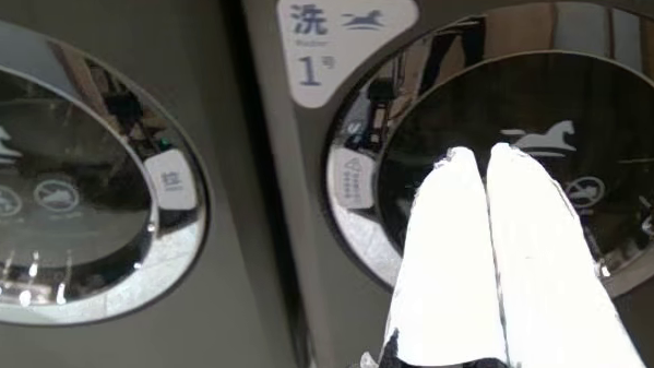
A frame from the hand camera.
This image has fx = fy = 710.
need distance pixel x=83, y=359 to pixel x=621, y=154
Measure in cm. Tell me briefly. It comes to 93.7 centimetres.
How far is pixel x=190, y=230 located from pixel x=26, y=66 in cm? Tell me briefly. Straight line: 30.8 centimetres.
which of pixel x=190, y=230 and pixel x=621, y=154 does the camera see from farther away
Tell me briefly. My answer is pixel x=190, y=230.
For this image, determine the depth of pixel x=548, y=36. Measure in cm. Tell me briefly. That's 76.8 centimetres.
